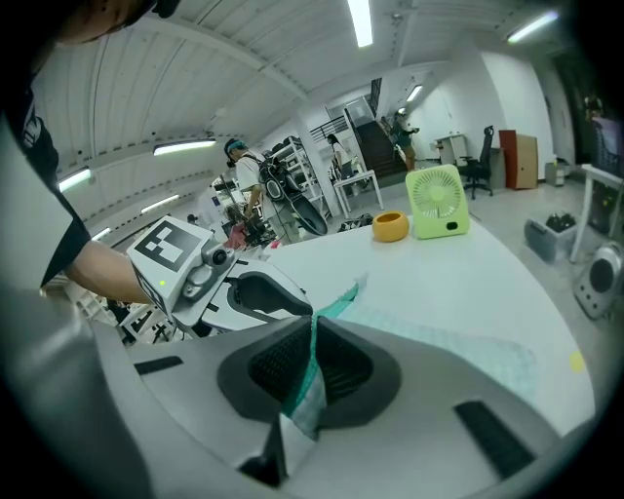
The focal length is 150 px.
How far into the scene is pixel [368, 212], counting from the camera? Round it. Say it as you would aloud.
two hundred seventy-six centimetres
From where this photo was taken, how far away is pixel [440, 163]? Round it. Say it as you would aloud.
three hundred five centimetres
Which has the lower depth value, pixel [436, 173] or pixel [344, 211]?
pixel [436, 173]
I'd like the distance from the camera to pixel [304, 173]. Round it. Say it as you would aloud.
two hundred eighty centimetres
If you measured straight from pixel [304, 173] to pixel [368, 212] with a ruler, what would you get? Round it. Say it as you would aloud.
one hundred forty-nine centimetres
